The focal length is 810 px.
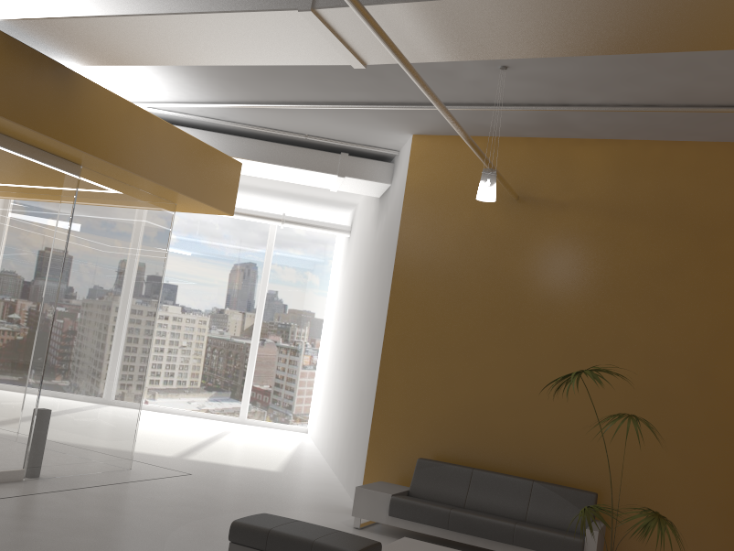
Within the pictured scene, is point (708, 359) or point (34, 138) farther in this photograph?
point (708, 359)

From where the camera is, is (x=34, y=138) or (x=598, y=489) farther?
(x=598, y=489)

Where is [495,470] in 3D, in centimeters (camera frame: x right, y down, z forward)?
(140, 213, 892)

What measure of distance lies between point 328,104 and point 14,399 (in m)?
4.55

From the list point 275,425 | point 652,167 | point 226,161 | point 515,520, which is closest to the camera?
point 515,520

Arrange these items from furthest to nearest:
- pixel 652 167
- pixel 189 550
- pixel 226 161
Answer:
pixel 226 161
pixel 652 167
pixel 189 550

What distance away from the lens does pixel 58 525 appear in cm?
656

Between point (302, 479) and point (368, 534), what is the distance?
3014 millimetres

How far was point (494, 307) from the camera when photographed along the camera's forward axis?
920 cm

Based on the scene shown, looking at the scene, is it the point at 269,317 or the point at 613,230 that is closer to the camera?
the point at 613,230

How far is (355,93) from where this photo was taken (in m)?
8.67

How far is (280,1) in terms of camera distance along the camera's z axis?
5616 millimetres

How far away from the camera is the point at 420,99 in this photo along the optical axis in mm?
8557

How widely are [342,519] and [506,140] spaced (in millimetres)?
4635

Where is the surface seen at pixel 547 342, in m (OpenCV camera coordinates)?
(1.96, 0.73, 8.93)

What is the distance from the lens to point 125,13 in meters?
6.12

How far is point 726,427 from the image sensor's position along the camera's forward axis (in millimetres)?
8180

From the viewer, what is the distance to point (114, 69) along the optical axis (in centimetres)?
894

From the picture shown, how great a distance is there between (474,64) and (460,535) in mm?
4467

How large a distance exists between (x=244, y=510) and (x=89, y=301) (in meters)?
2.80

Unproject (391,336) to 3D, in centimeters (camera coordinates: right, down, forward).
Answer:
(29, 72, 959)

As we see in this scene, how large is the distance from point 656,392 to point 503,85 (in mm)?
3498

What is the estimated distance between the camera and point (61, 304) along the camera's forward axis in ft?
27.3
